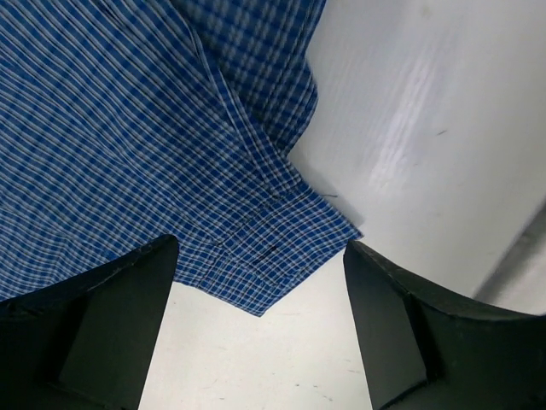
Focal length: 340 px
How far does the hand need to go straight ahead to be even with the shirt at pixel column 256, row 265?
25 millimeters
